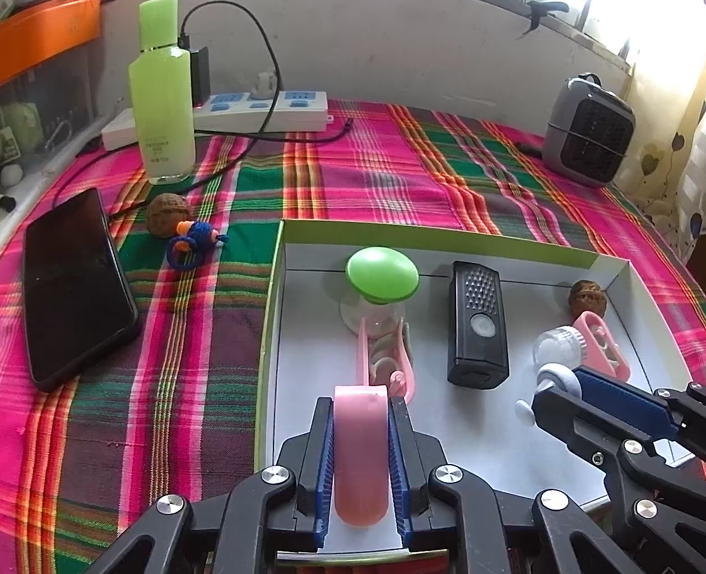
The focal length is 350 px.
In three-dimensional space, how far apart are the white tray at (303, 253) and the white power strip at (259, 110)?
1) 4.2 inches
2) 8.4 inches
2
In three-dimensional space, how far apart are the black phone at (74, 287) and the grey fan heater at (586, 133)?
1) 19.9 inches
2) 11.0 inches
1
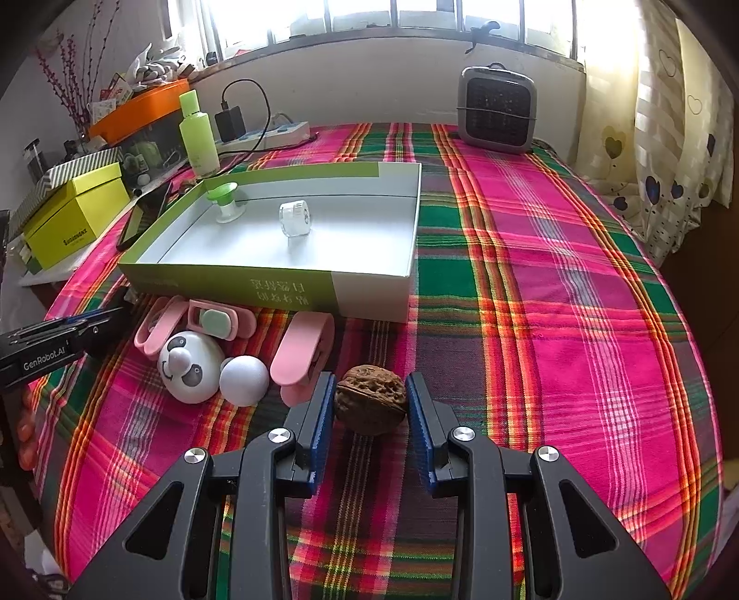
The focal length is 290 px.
In three-dimensional space, how far apart are the point at (248, 165) and the walnut at (370, 397)?
1) 34.4 inches
2) 16.1 inches
2
In three-dimensional space, how far apart are the point at (402, 100) and the point at (166, 406)?
1) 12.4 inches
2) 25.9 inches
3) 5.9 inches
2
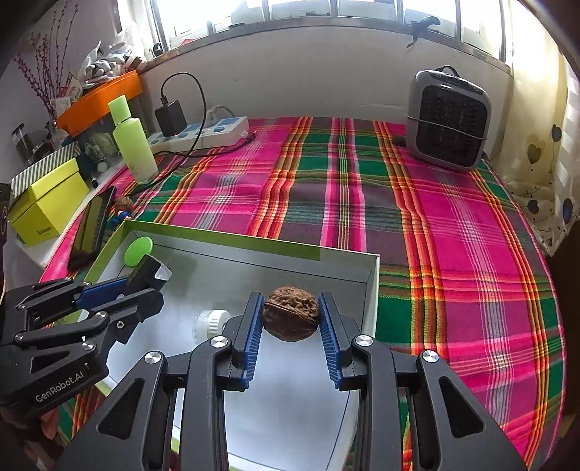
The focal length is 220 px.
In three-dimensional space, how far apart are the brown walnut at (291, 318) and the grey heater at (448, 120)?
1) 42.5 inches
2) 17.6 inches
3) 11.3 inches
4) 27.4 inches
3
In three-dimensional space, how far apart are the plaid cloth at (453, 232) and the point at (433, 405)?
1) 7.5 inches
2) 10.8 inches
3) 15.7 inches
4) 22.6 inches
1
